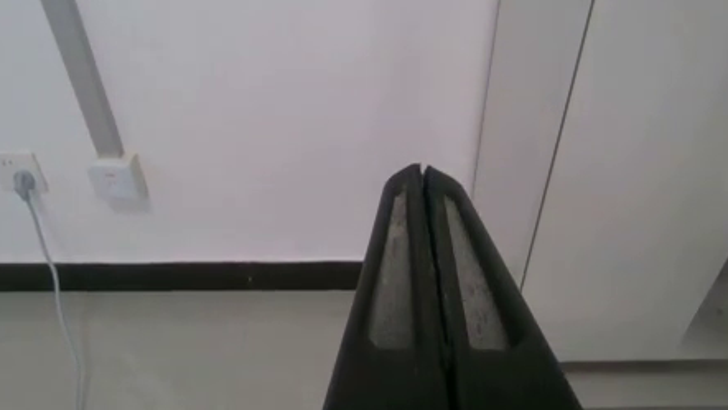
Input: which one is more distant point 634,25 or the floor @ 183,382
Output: The floor @ 183,382 is deeper.
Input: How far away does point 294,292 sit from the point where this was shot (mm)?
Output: I'd say 844 millimeters.
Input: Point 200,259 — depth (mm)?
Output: Depth: 818 millimeters.
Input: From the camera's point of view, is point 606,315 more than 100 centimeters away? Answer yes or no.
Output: No
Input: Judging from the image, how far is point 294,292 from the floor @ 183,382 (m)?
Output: ~0.203 meters
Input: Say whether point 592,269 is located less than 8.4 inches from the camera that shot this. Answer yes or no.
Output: No
